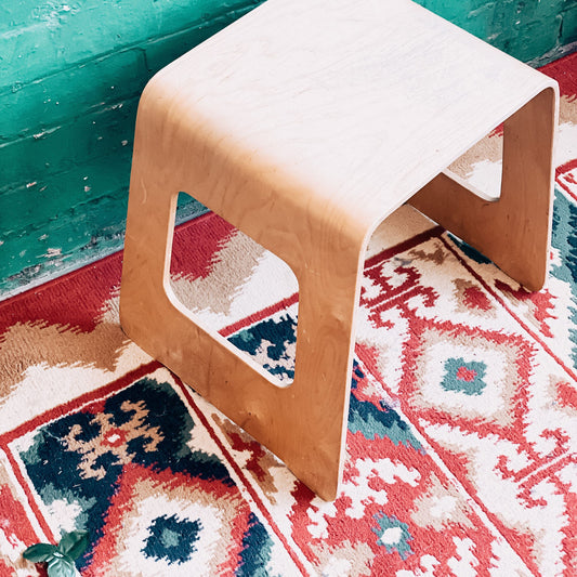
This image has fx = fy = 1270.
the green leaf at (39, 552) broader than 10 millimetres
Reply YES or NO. YES
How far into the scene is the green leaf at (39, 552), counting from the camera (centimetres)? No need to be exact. 164 centimetres
